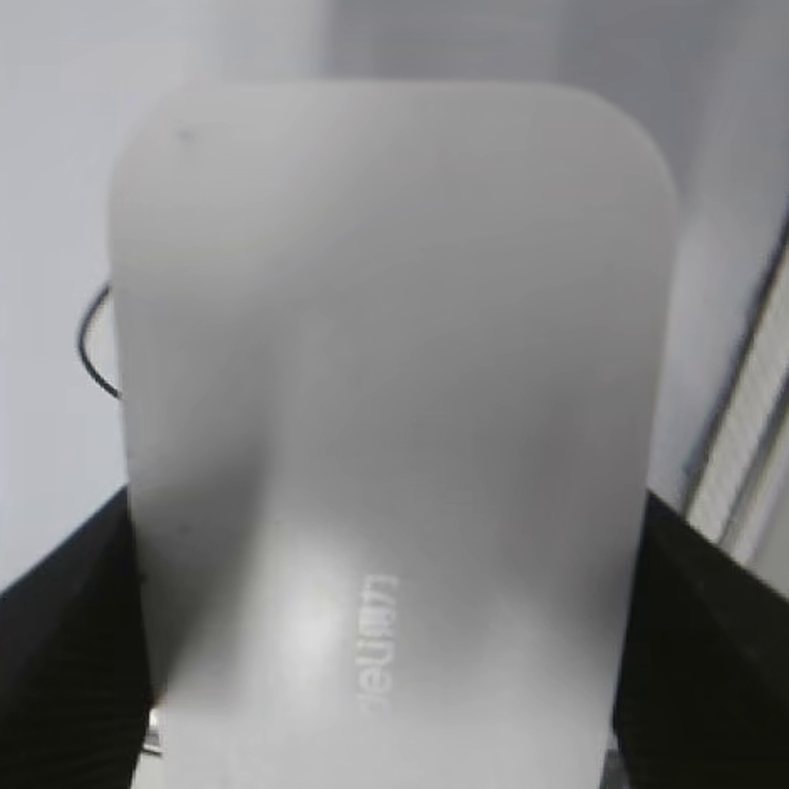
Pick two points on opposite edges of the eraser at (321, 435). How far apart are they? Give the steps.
True size ≈ 6.2 cm
Opposite edges: (124, 435), (650, 435)
Apparent size = 650 − 124 = 526 px
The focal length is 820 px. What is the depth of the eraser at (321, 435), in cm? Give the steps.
Depth = focal length × true size ÷ apparent size = 820 × 6.2 ÷ 526 = 9.7 cm
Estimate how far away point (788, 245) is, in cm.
19.2
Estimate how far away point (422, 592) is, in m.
0.101
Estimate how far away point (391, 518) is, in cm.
9.9
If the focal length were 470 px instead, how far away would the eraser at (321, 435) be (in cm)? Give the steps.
Depth = focal length × true size ÷ apparent size = 470 × 6.2 ÷ 526 = 5.5 cm
